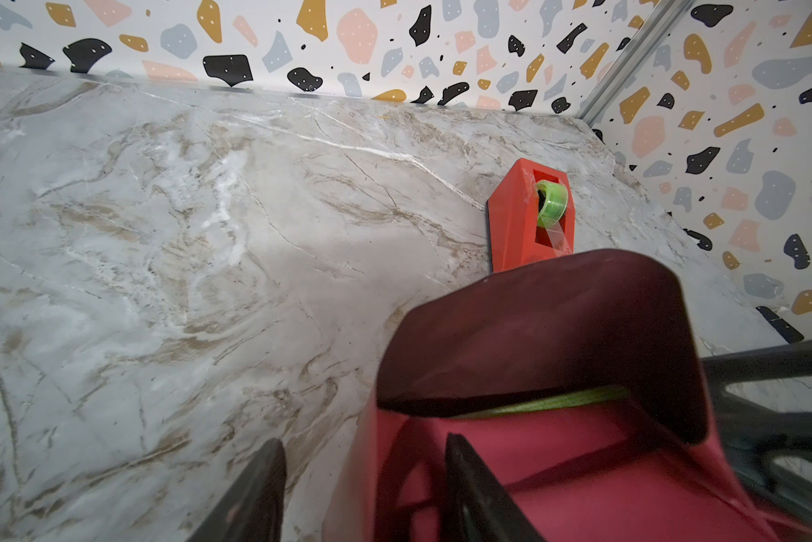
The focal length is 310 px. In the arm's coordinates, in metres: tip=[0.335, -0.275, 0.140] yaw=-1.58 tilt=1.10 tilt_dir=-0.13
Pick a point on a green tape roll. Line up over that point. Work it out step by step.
Green tape roll: at (551, 210)
Where the gripper would land: (316, 490)
Gap right in the image ~ 0.195 m
Gap up in the image ~ 0.207 m
Image right, in the arm's axes = (cos(yaw), sin(yaw)) = (cos(-1.58), sin(-1.58)) = (-0.009, -1.000)
Image up, in the arm's axes = (-sin(yaw), cos(yaw)) = (1.000, -0.009)
Move = gap right * image right + gap up * image up = 0.195 * (-0.009, -1.000) + 0.207 * (1.000, -0.009) = (0.205, -0.197) m
Goal = tip + move = (0.335, -0.275) + (0.205, -0.197) = (0.540, -0.472) m
Distance to move = sqrt(0.205**2 + (-0.197)**2) = 0.284 m
Lined up before the move (within 0.02 m)? 0.284 >= 0.02, so no
